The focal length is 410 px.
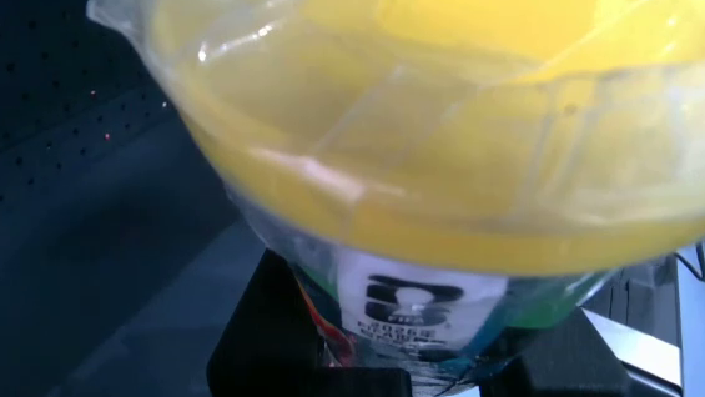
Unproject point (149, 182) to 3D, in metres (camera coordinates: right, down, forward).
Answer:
(-0.193, -0.015, 0.389)

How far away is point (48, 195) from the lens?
35.2cm

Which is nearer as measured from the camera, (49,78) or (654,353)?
(49,78)

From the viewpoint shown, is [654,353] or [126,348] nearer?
[126,348]

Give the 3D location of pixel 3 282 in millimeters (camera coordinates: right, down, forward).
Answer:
(-254, 61, 297)

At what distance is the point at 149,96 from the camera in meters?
0.42

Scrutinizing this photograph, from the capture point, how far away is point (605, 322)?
44.4 cm

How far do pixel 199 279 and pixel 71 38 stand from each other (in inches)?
8.65

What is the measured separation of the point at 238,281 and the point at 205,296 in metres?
0.03

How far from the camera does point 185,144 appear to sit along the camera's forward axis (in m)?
0.43

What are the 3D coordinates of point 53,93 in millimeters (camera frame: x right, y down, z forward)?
(-246, -87, 335)

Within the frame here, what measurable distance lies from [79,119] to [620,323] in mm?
588

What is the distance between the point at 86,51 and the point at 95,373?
0.26 m

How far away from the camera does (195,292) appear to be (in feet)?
1.08

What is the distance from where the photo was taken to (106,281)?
31.6 cm

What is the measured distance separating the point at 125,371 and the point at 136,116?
254 mm

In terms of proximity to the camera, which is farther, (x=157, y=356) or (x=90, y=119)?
(x=90, y=119)

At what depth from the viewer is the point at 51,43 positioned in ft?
1.04

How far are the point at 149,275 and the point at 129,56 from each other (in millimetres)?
208

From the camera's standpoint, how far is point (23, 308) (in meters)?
0.29

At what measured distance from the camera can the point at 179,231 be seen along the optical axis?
36.2cm
